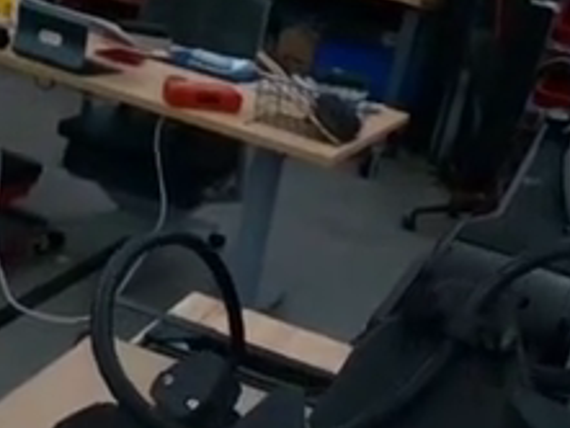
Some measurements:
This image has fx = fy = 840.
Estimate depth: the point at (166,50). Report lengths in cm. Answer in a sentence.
The z-distance from the camera to the point at (166,50) is 265.6 cm.
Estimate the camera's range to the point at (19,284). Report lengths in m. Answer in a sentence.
Measured from the camera, the point at (19,284) is 2.824 m away.
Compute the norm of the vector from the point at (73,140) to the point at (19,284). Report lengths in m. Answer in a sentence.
The real-world distance between the point at (73,140) and the point at (19,284) is approximately 0.516 m.
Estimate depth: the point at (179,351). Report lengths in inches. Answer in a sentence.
The distance from the camera to the point at (179,351) is 35.7 in.
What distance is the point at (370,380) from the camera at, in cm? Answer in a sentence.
In this image, the depth of the point at (370,380) is roughly 25.1 cm.
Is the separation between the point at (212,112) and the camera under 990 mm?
No.
